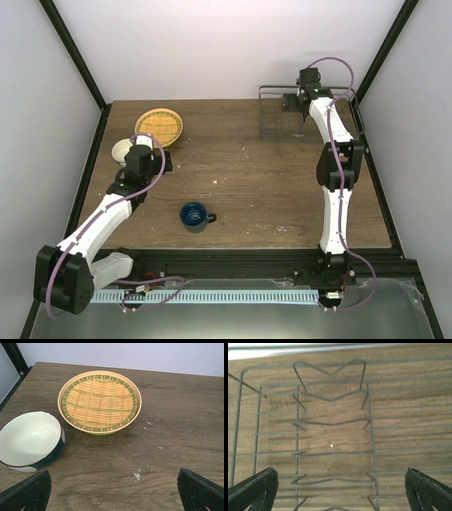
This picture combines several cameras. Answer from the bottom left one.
the plate at (99, 402) width: 19 centimeters
camera range to the cup at (29, 439): 29 centimeters
the plate at (99, 402) distance from the cup at (29, 439): 18 centimeters
